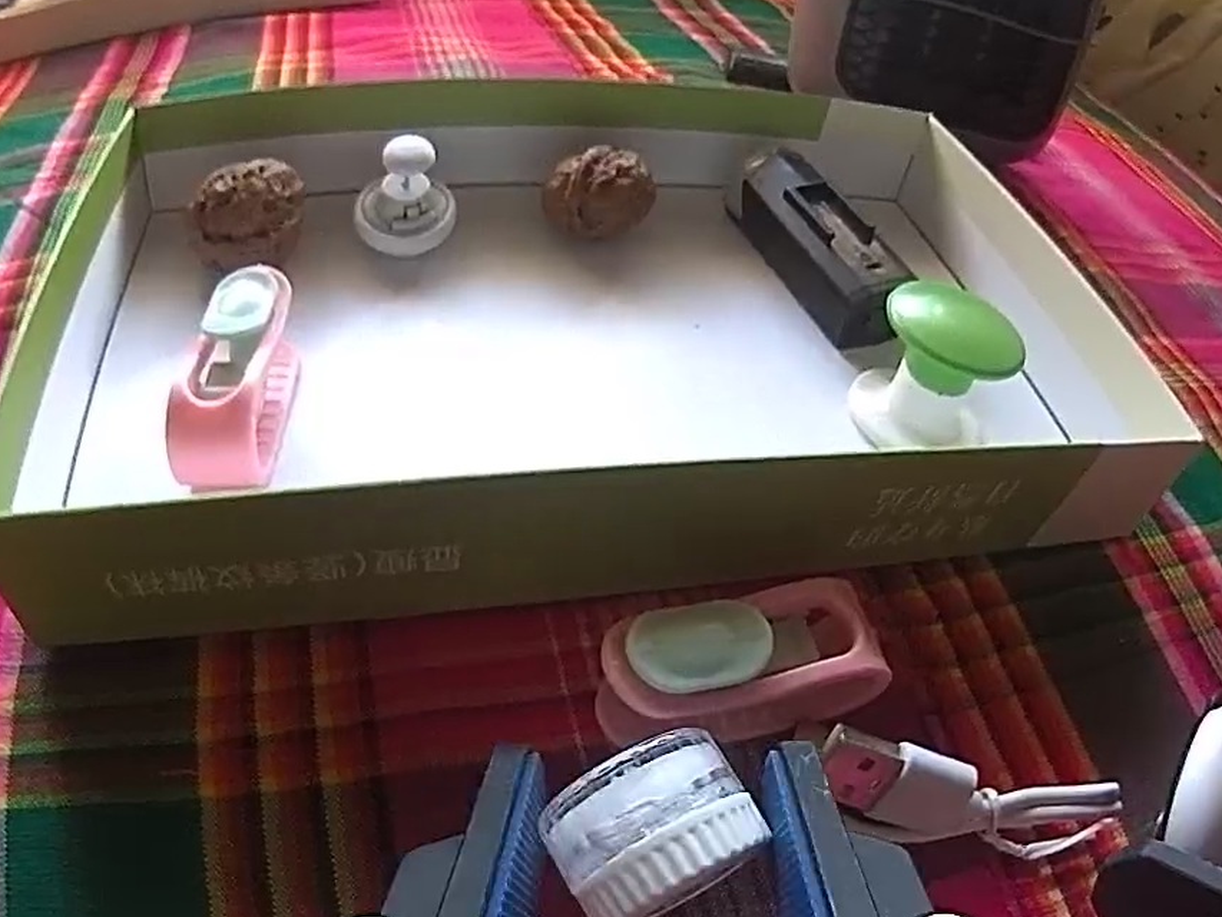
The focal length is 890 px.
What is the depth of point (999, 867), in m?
0.138
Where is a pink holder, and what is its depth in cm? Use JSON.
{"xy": [745, 661], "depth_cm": 12.9}
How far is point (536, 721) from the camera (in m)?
0.142
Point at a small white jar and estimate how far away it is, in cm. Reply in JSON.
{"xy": [659, 833], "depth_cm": 10.2}
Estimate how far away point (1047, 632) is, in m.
0.172
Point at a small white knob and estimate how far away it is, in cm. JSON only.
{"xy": [404, 202], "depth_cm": 19.6}
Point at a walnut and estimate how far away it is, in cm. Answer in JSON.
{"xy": [247, 212], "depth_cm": 17.8}
